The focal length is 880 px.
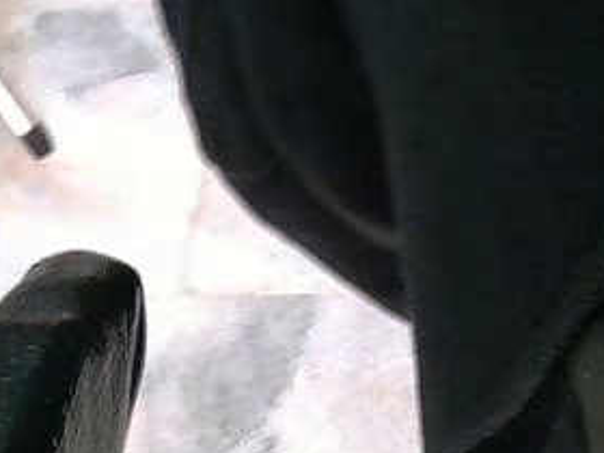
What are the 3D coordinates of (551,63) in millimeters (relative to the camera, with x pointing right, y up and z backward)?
(20, 13, -71)

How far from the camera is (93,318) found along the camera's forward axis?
3.07 inches

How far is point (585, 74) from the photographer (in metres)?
0.07

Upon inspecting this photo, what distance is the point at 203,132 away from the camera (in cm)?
16.0

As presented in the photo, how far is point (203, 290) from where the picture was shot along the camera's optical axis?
824 millimetres

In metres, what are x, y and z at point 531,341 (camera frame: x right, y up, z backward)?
(0.023, -0.012, -0.087)

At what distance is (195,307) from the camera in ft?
2.69

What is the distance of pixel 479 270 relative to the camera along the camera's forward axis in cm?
8.7

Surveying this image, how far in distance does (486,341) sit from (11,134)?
94.4 cm

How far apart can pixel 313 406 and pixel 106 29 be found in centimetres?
50.5

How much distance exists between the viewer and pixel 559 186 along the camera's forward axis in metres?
0.08

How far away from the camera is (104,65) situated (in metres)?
0.97

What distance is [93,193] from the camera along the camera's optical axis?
90.1cm

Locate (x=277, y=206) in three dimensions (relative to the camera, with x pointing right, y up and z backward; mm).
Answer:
(-5, 4, -165)
